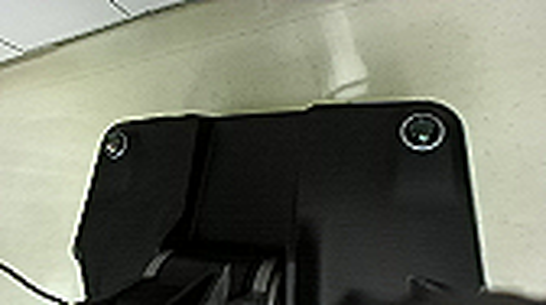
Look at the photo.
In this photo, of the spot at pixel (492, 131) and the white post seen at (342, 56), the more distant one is the white post seen at (342, 56).
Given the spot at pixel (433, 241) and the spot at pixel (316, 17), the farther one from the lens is the spot at pixel (316, 17).
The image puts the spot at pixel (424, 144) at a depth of four hundred millimetres.
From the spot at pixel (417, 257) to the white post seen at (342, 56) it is five hundred fifty-one millimetres.
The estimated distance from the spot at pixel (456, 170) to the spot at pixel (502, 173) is three hundred twelve millimetres.
